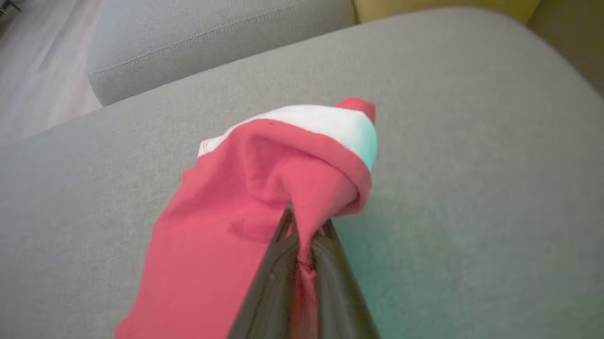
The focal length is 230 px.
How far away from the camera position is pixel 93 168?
24.1 cm

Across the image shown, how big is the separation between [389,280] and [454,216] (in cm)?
6.0

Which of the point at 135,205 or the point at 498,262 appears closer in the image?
the point at 498,262

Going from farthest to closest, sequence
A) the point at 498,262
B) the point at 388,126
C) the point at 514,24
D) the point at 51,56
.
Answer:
the point at 51,56 → the point at 514,24 → the point at 388,126 → the point at 498,262

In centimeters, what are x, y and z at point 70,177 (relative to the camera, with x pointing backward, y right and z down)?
(-24.5, -25.4, -1.1)

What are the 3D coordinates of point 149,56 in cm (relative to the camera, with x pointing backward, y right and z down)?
(-41.6, -28.0, -24.3)

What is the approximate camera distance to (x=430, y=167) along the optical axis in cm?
16.5

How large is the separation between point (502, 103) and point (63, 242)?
15.61 inches

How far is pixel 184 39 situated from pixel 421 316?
514 millimetres

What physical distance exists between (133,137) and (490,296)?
1.093ft

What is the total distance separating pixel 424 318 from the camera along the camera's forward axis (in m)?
0.132

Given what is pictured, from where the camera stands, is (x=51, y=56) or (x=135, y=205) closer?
(x=135, y=205)

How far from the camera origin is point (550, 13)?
0.221 meters

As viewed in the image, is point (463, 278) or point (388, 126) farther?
point (388, 126)

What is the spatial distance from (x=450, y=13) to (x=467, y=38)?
0.150ft

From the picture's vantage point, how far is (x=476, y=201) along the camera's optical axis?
5.94 inches

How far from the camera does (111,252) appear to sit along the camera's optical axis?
0.191 metres

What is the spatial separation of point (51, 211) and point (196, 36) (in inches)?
13.63

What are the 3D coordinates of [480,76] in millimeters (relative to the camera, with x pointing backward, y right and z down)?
(-189, 149, -93)

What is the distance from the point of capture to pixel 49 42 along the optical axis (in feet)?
4.728

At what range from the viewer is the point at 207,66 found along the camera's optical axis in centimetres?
42.7

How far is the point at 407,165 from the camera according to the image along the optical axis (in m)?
0.170

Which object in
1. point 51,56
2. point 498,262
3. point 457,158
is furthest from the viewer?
point 51,56
